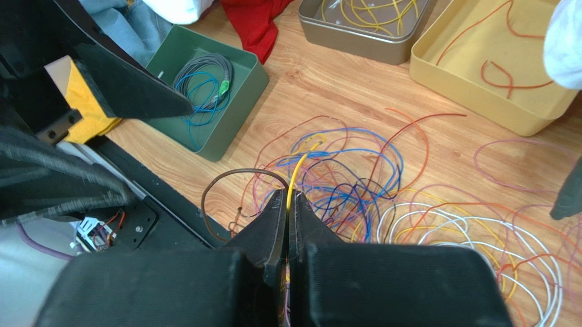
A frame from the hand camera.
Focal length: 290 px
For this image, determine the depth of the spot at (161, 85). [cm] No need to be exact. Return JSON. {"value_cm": 21}
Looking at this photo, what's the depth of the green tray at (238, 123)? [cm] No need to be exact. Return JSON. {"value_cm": 49}
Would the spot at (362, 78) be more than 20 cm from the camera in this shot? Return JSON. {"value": true}
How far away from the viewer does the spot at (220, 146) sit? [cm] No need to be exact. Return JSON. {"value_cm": 47}
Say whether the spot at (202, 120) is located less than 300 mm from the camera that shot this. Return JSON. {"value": false}
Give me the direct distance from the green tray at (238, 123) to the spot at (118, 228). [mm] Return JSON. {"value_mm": 276}
